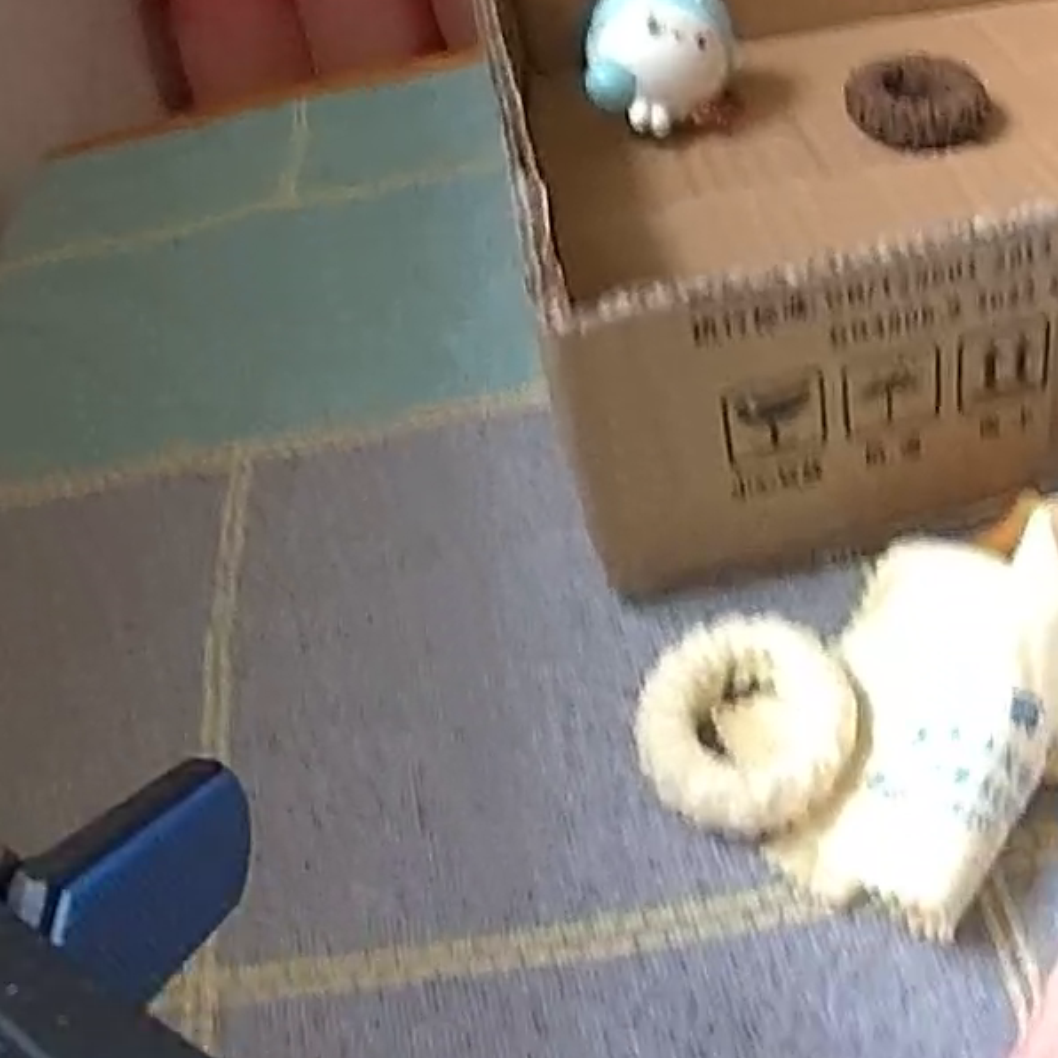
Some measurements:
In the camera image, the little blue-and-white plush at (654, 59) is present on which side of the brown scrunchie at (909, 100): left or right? left
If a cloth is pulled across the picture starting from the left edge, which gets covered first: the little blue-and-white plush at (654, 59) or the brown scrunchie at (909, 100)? the little blue-and-white plush
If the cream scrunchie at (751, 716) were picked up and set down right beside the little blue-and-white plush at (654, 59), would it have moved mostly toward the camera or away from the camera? away from the camera
